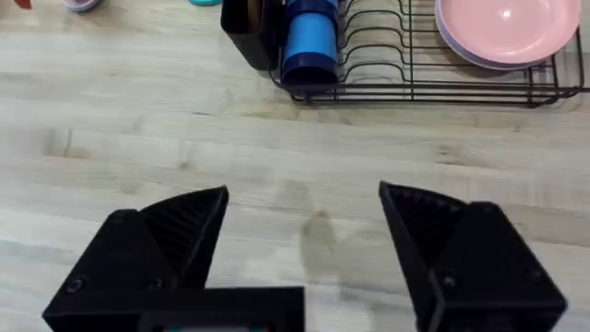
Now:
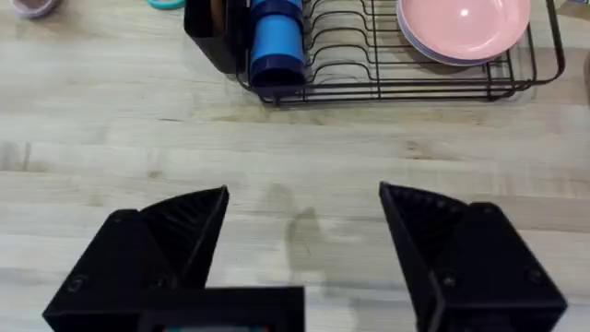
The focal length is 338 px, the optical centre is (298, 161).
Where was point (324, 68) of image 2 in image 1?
[356, 68]
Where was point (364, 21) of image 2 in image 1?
[400, 21]
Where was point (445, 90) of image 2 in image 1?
[482, 95]
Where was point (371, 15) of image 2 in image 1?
[408, 15]
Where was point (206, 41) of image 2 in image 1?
[241, 37]
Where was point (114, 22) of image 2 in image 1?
[154, 17]
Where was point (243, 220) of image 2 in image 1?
[266, 217]
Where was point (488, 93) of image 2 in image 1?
[528, 99]
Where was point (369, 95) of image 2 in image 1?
[401, 96]
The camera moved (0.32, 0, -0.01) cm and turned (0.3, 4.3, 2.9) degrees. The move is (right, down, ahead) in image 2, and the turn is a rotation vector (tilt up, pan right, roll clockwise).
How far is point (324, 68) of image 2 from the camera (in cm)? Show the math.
Match in image 1: (356, 68)
Lens distortion: small
With the camera's turn undone = (356, 68) rotated by (-0.3, -4.3, -2.9) degrees = (325, 69)
Shift in x = 325 - 324 = 1 px, too small to triangulate
Depth: about 51.9 cm
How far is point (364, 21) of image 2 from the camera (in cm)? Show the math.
Match in image 1: (400, 21)
Lens distortion: small
With the camera's turn undone = (400, 21) rotated by (-0.3, -4.3, -2.9) degrees = (366, 21)
Shift in x = 366 - 364 = 2 px, too small to triangulate
Depth: about 53.3 cm
